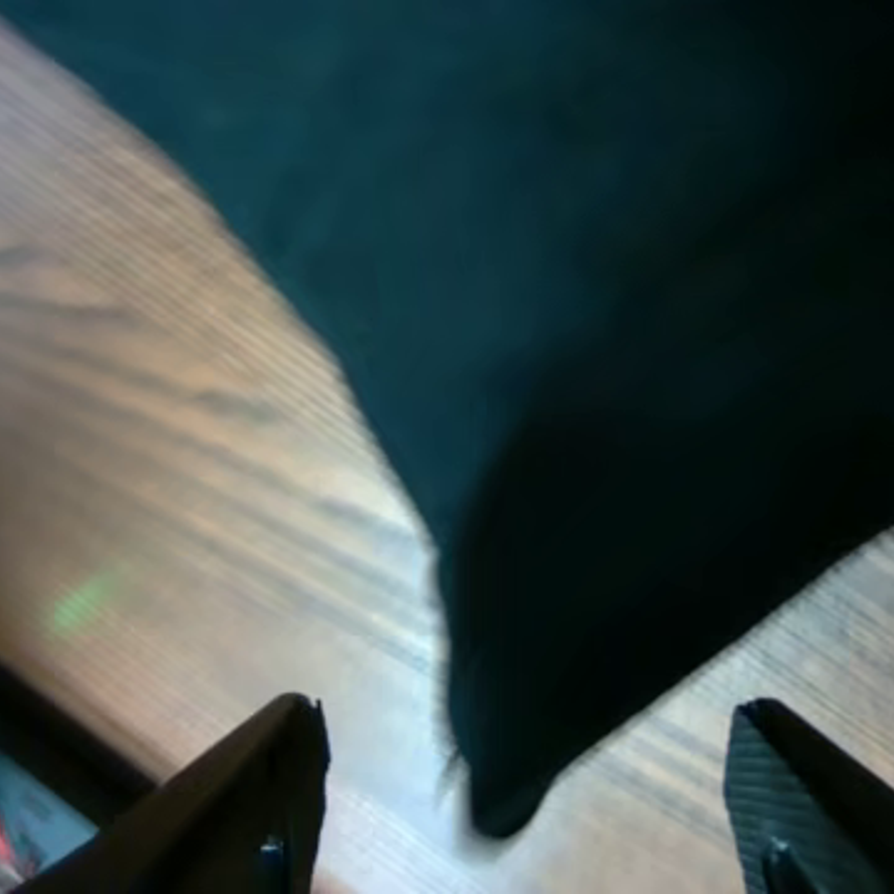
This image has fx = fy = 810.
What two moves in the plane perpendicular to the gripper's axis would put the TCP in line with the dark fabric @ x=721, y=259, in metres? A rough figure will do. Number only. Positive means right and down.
0.03, -0.04
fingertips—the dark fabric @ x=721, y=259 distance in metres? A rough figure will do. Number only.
0.09
